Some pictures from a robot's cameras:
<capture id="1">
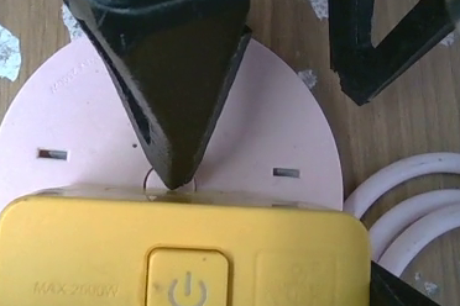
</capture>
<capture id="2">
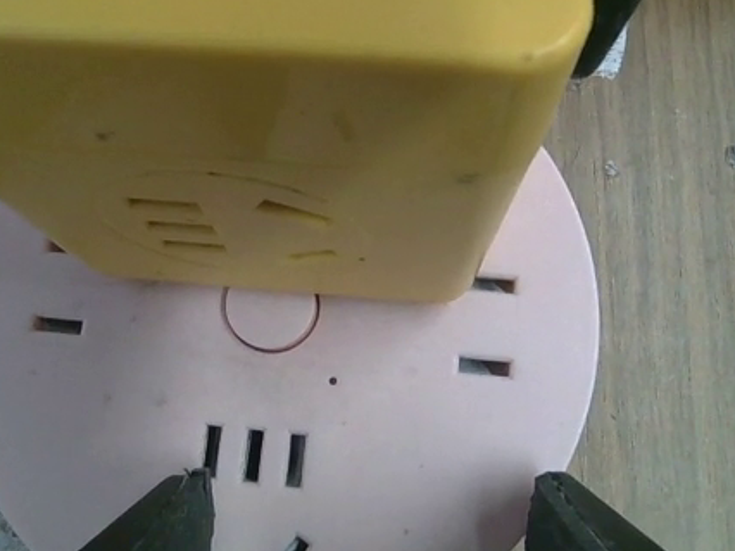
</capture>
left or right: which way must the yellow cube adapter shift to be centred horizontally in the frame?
right
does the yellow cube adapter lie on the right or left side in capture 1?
left
